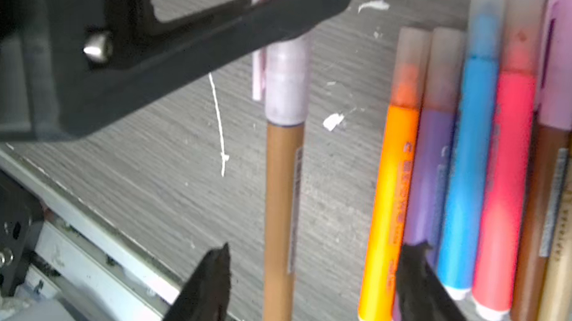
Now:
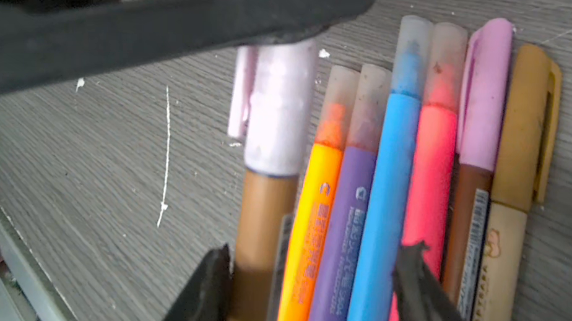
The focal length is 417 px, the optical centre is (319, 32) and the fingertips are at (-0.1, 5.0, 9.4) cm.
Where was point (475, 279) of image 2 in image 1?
[555, 220]
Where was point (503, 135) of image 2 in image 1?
out of view
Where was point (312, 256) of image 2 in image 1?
[402, 206]
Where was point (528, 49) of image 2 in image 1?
out of view
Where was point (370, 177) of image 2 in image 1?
[452, 137]
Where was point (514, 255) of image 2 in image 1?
out of view
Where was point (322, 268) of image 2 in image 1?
[411, 217]
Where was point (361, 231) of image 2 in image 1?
[447, 184]
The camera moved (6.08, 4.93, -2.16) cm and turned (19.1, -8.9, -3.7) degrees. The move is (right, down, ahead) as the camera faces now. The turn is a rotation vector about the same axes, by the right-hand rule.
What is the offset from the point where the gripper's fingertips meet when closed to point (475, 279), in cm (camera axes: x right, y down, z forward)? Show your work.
Same point in image 1: (555, 220)
Lens distortion: small
With the camera's turn undone = (555, 220) rotated by (-19.1, 8.9, 3.7) degrees = (714, 497)
Shift in x = 714 - 475 = 239 px
Pixels from centre = 714 - 319 = 395 px
Depth = (focal length · move right - pixels from centre · move ahead) / shift = (417 · 6.08 - 395 · (-2.16)) / 239 = (2535.36 - (-853.2)) / 239 = 3388.56 / 239 = 14.2 cm
Right of the camera ≈ 5.3 cm
Down from the camera ≈ 7.9 cm
Offset = (right, down, depth) - fingertips = (5.3, 7.9, 14.2) - (-0.1, 5.0, 9.4) = (5.4, 2.9, 4.8) cm
Between the fingers? no
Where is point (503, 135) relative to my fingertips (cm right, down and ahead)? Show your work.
Same point in image 1: out of view, so can't triangulate
Depth ≈ 15.5 cm
Right of the camera ≈ 6.9 cm
Down from the camera ≈ 3.6 cm
Offset = (right, down, depth) - fingertips = (6.9, 3.6, 15.5) - (-0.1, 5.0, 9.4) = (7.0, -1.4, 6.1) cm
Between the fingers? no
